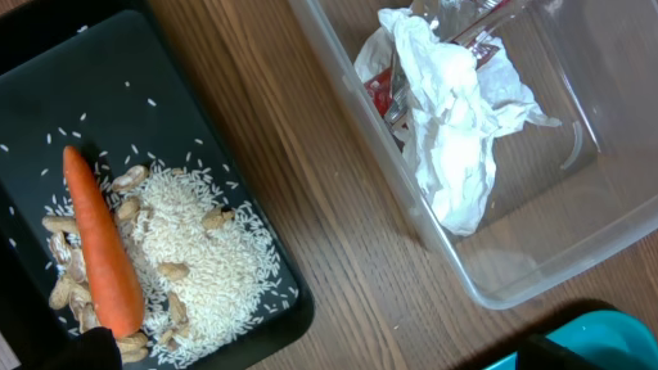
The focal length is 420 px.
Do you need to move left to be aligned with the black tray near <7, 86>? Yes.
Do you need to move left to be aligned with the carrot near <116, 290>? Yes.
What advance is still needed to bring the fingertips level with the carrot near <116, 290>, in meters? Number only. 0.155
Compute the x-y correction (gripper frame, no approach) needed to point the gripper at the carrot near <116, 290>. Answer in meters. left 0.137 / down 0.104
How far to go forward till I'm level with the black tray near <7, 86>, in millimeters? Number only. 226
